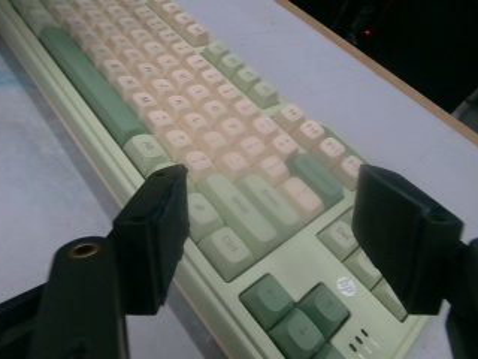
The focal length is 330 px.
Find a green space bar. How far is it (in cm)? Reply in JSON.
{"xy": [117, 117], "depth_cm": 18.3}
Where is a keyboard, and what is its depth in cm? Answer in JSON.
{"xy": [159, 97], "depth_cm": 21.0}
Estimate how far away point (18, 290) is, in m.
0.135
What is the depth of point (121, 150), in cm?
18.0
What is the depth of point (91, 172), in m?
0.186
